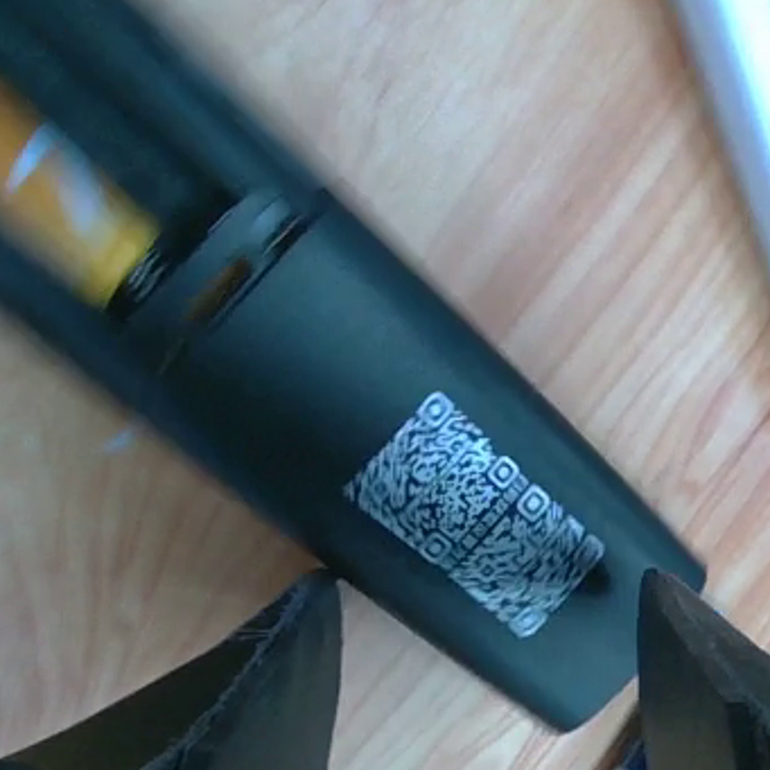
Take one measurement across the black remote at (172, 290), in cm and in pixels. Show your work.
Physical span ≈ 3.6 cm
Edge pixels: (97, 383), (286, 152)
Span in the image = √((286 - 97)² + (383 - 152)²) = 298 px
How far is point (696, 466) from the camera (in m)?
0.173
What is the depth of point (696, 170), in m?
0.152
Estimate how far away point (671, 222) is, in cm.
15.4
